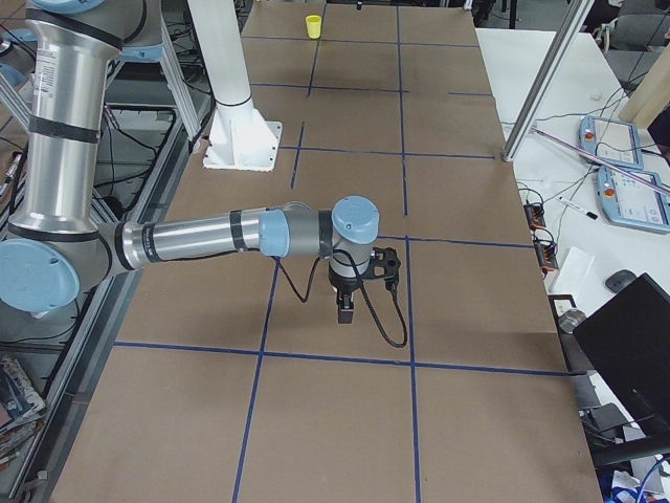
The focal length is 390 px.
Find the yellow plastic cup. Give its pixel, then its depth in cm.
(313, 22), 191.1 cm
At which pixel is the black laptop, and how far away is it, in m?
(627, 340), 0.828 m
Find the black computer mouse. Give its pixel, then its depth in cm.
(618, 280), 123.9 cm
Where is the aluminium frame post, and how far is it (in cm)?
(574, 18), 101.6 cm
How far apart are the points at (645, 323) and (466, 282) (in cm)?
44.2
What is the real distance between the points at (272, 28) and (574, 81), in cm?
155.5
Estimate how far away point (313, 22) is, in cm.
191.1
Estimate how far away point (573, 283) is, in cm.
125.0
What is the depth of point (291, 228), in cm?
61.0
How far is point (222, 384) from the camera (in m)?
0.98
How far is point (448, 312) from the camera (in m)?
1.09
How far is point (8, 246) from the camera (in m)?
0.54
